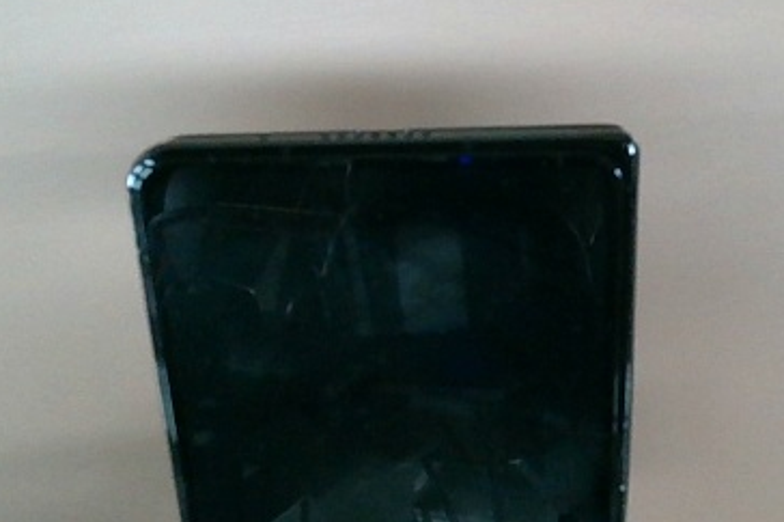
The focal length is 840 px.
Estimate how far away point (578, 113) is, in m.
0.218
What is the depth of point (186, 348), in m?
0.126
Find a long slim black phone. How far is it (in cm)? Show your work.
Location: (393, 313)
Edge pixels: (173, 446), (625, 446)
Size in the image = 625 − 173 = 452 px
Real size ≈ 7.0 cm
Depth = focal length × real size ÷ size in the image = 840 × 7.0 ÷ 452 = 13.0 cm
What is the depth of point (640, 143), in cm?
22.3
